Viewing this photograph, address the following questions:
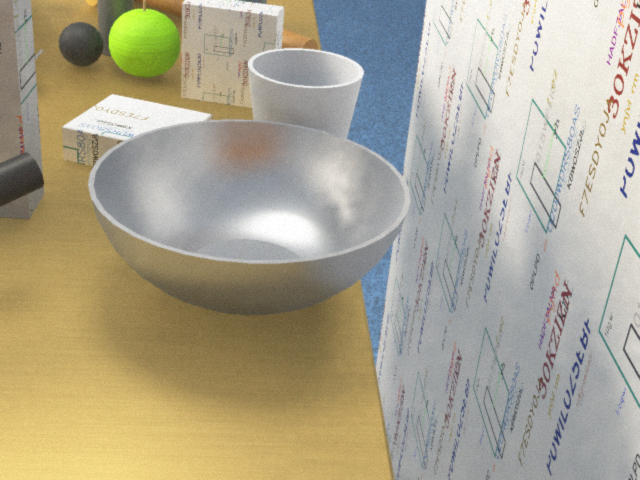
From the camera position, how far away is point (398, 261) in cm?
127.9

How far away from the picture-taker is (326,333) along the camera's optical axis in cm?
52.7

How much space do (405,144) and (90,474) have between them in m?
2.30

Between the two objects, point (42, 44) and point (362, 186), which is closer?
point (362, 186)

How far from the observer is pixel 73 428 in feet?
1.45

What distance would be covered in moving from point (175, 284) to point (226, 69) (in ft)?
1.16

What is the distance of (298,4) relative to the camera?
1.11 m

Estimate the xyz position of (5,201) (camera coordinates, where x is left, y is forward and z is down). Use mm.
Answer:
(172, 514, -21)

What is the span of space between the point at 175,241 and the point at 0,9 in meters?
0.17

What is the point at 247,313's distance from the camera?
507 mm

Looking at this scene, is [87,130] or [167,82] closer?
[87,130]

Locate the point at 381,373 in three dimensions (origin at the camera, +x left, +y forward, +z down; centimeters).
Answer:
(-9.0, 138.1, 19.6)

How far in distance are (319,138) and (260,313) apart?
0.15 meters

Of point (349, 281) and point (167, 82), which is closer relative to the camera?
point (349, 281)

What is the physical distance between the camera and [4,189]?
0.51 m

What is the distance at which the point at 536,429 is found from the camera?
672 millimetres

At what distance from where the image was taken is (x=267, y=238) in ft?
1.99
